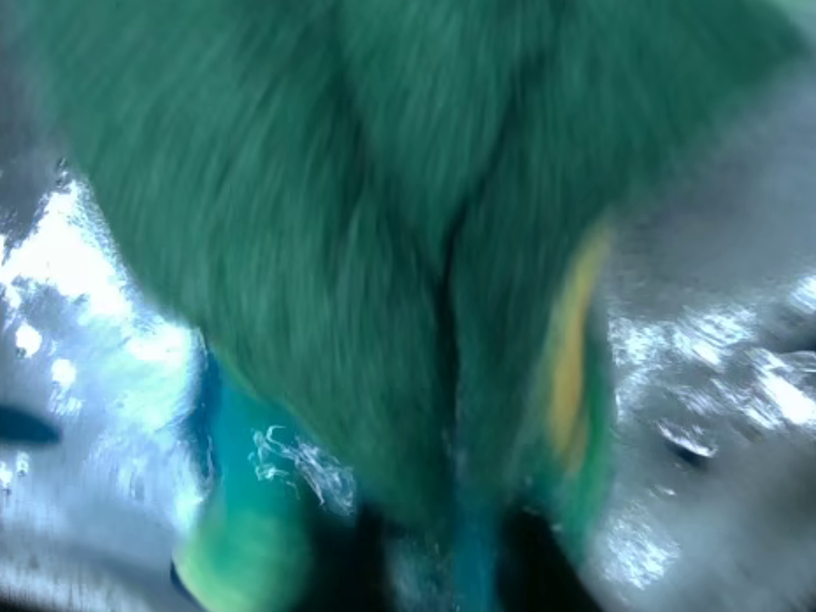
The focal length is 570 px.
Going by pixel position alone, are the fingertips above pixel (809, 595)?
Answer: Yes.
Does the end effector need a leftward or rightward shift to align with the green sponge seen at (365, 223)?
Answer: Left!
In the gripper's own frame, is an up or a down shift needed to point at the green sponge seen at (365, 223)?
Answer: Move up.
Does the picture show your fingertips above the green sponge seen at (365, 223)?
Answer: No.
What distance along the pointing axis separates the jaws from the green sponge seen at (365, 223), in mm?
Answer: 8 mm along the approach axis.
